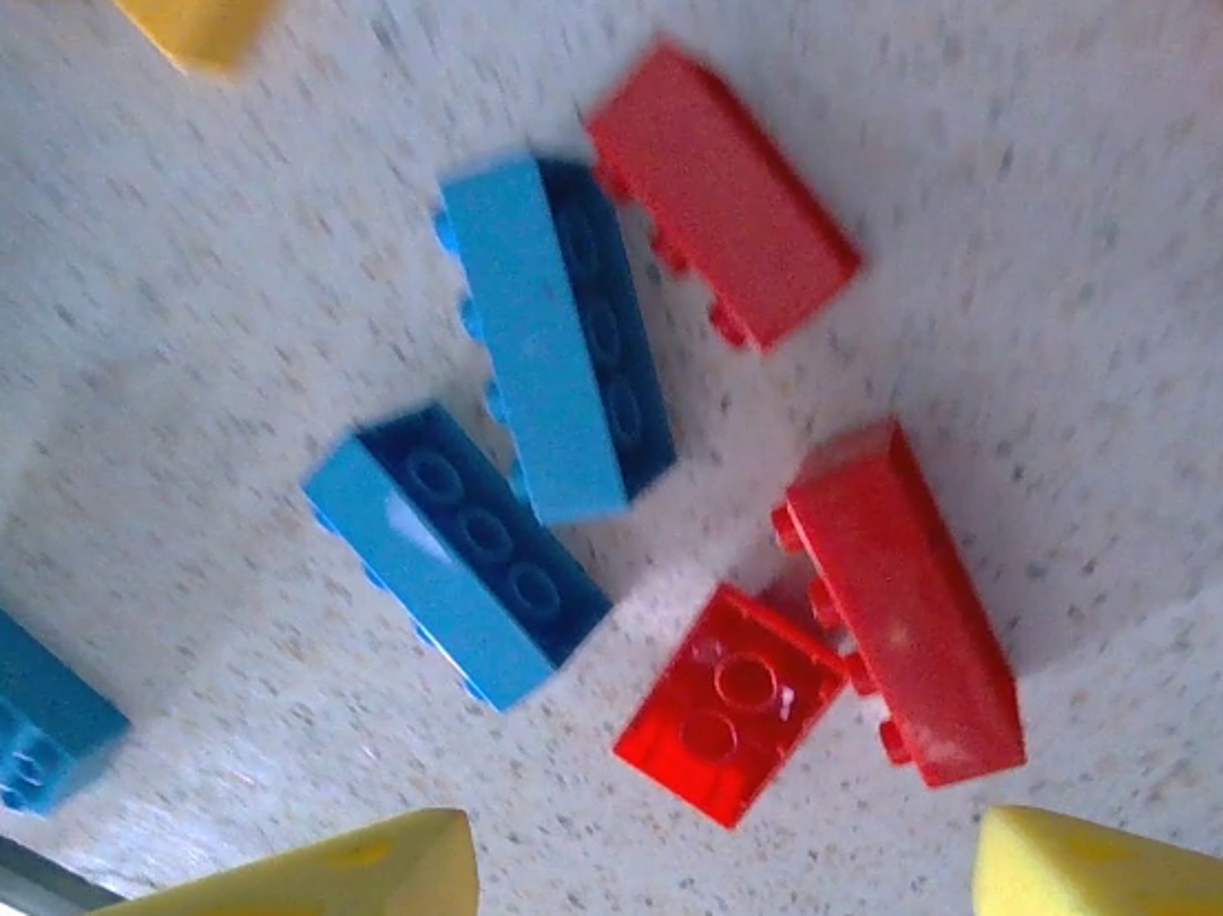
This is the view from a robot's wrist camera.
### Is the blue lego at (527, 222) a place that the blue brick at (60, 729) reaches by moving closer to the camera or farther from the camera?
closer

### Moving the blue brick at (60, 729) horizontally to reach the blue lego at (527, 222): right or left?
right

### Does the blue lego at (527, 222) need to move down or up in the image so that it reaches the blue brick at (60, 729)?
down

